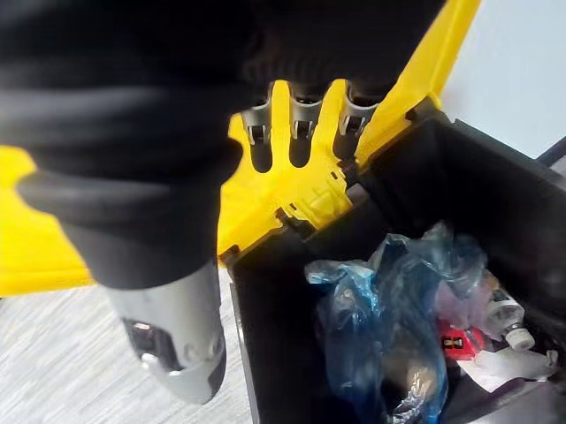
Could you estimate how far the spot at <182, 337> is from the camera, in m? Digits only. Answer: 0.073
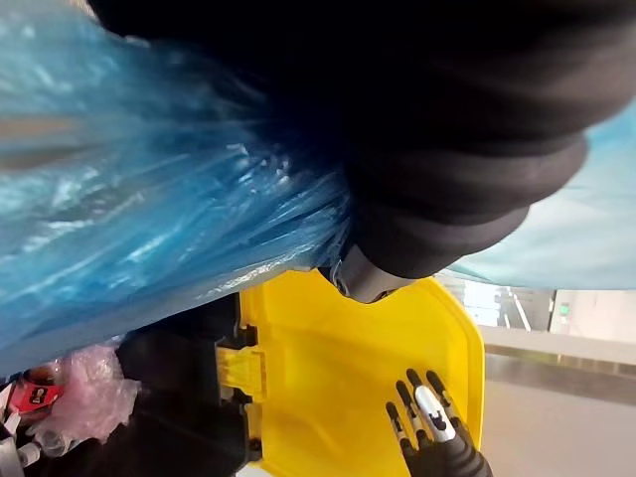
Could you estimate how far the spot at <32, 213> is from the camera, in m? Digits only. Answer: 0.087
